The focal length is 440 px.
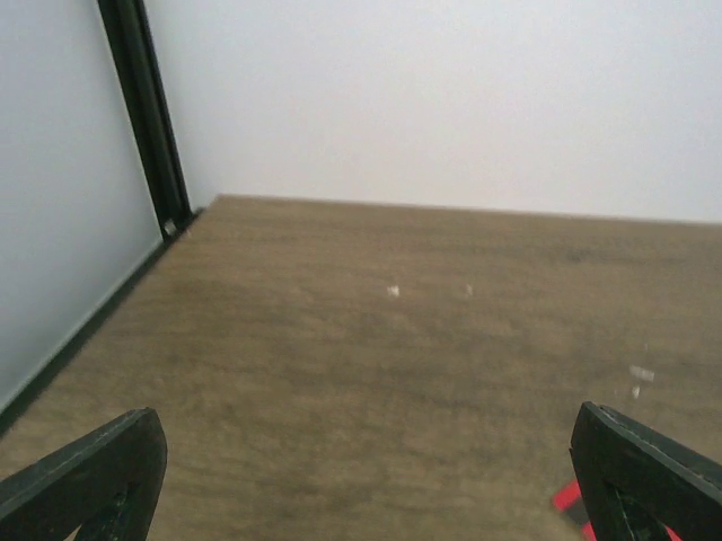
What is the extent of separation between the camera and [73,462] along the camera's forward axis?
0.226 ft

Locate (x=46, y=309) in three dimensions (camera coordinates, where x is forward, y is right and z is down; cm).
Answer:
(35.2, -25.7, 2.8)

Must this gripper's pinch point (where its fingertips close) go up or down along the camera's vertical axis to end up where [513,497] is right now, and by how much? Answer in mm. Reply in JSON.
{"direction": "down", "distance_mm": 79}

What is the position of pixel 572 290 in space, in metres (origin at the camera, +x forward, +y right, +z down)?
(0.370, 0.174, 0.013)

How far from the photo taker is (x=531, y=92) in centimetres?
42.1

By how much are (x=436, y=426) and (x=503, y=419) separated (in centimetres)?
4.1

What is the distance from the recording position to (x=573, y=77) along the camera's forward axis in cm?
41.0

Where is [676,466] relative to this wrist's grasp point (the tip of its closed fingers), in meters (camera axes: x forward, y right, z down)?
(-0.029, 0.046, -0.006)

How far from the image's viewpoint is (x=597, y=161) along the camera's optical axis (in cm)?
45.1

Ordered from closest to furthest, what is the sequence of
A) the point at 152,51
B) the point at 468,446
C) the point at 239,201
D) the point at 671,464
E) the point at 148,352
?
the point at 671,464
the point at 468,446
the point at 148,352
the point at 152,51
the point at 239,201

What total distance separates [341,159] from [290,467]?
333 millimetres

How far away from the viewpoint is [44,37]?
33.5 cm

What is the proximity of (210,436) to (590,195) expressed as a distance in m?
0.44

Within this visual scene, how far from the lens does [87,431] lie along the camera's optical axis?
0.25 meters

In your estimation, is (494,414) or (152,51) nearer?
(494,414)

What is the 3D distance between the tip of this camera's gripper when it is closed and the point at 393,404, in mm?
182

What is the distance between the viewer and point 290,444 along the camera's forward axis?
24.7cm

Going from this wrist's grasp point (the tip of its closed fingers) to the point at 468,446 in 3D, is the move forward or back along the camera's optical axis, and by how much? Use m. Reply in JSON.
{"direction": "forward", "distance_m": 0.151}

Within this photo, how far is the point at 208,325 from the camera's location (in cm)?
33.1

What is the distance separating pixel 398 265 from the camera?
0.40 metres

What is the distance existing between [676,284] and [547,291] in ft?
0.39

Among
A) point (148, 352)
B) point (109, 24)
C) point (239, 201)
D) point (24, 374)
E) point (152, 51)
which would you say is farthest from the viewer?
point (239, 201)

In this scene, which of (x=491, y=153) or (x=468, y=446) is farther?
(x=491, y=153)

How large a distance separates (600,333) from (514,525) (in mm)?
174

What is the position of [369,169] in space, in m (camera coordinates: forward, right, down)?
(0.482, 0.004, -0.114)

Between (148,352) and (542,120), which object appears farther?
(542,120)

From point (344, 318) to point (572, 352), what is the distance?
166 mm
